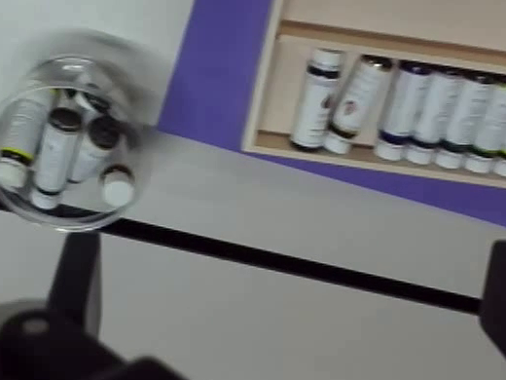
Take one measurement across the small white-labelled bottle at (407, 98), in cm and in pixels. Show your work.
Real size ≈ 7.8 cm
Endpoints: (388, 159), (418, 64)
Size in the image = √((418 − 388)² + (159 − 64)²) = 100 px
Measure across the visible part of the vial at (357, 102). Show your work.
Real size ≈ 7.9 cm
Endpoints: (333, 152), (379, 57)
Size in the image = √((379 − 333)² + (152 − 57)²) = 106 px
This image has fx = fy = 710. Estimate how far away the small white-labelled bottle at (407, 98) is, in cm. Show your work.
Depth = focal length × real size / size in the image = 710 × 7.8 / 100 = 55.4 cm
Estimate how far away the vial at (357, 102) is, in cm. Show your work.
Depth = focal length × real size / size in the image = 710 × 7.9 / 106 = 52.9 cm
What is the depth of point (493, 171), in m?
0.564
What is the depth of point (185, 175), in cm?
58.9
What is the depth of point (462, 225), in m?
0.615
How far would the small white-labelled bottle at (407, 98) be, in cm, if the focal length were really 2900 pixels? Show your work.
Depth = focal length × real size / size in the image = 2900 × 7.8 / 100 = 226.2 cm
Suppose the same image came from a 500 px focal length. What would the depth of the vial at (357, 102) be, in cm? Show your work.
Depth = focal length × real size / size in the image = 500 × 7.9 / 106 = 37.3 cm
